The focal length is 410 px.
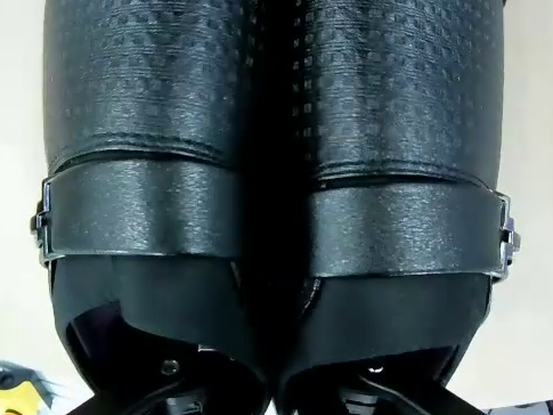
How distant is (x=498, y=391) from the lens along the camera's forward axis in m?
0.268

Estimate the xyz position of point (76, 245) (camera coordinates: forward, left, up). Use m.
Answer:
(0.088, 0.046, -0.009)

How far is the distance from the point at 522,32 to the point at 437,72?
0.100 metres

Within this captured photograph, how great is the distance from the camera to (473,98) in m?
0.094

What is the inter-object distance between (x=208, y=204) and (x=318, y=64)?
0.041 m

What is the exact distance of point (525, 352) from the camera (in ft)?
0.812

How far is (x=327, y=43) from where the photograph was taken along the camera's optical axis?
0.091 meters

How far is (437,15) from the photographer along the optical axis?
88mm

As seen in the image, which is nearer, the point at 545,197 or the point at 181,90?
the point at 181,90

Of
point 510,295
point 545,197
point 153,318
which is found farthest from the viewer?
point 510,295

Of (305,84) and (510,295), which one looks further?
(510,295)

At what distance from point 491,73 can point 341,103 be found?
0.152 feet

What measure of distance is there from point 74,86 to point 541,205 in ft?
0.710

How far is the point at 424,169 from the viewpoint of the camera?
89 millimetres

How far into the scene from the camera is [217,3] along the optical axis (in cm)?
8.7

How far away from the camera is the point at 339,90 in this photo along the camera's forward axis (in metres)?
0.091

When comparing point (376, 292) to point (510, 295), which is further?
point (510, 295)

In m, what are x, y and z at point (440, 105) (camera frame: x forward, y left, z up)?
(0.090, -0.039, 0.024)

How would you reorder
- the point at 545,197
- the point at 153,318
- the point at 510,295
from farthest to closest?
the point at 510,295, the point at 545,197, the point at 153,318

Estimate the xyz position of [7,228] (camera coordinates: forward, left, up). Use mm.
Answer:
(193, 147, -13)

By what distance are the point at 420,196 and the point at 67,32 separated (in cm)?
9.4

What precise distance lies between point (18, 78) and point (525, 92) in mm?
229

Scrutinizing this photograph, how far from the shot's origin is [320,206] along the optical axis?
3.61 inches
